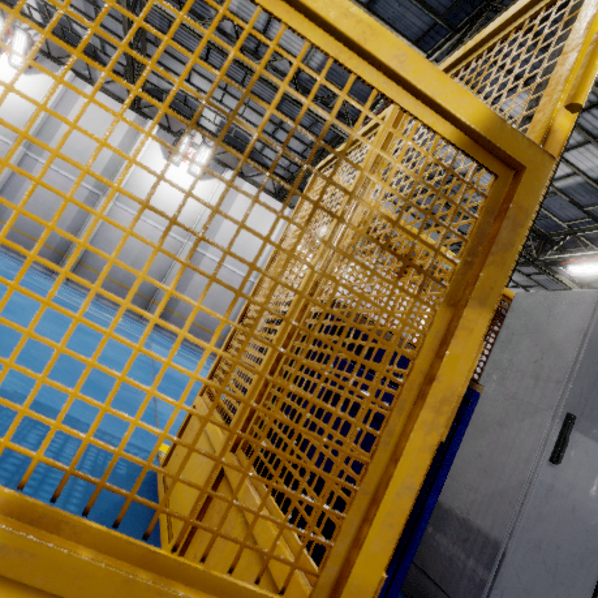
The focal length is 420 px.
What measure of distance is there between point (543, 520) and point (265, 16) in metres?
12.6

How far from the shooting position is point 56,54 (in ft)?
53.8

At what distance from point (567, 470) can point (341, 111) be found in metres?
13.0

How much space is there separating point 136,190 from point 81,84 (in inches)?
199

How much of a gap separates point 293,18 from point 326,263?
1.10 m

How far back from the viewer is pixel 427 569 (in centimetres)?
275

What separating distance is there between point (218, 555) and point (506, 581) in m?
1.90

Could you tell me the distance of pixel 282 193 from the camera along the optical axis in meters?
19.2

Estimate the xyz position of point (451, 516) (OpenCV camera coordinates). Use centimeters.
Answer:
(94, 136, 280)

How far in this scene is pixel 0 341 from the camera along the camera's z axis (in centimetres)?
333

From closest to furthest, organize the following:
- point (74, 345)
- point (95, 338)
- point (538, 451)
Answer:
point (538, 451), point (74, 345), point (95, 338)

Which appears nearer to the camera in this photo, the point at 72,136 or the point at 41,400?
the point at 41,400

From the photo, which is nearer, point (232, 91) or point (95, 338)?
point (95, 338)

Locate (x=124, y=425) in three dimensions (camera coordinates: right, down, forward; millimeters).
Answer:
(-1309, 936, 2999)

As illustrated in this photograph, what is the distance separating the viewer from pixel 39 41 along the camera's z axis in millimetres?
576

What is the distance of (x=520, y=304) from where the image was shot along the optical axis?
319 cm

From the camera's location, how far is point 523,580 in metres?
2.47

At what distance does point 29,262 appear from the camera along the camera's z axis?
57 centimetres

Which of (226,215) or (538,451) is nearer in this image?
(226,215)

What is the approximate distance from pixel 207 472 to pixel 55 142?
19.1m

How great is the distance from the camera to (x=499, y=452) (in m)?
2.74

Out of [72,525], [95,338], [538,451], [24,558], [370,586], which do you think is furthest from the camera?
[95,338]

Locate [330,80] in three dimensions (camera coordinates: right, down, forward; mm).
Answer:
(863, -6538, 12400)
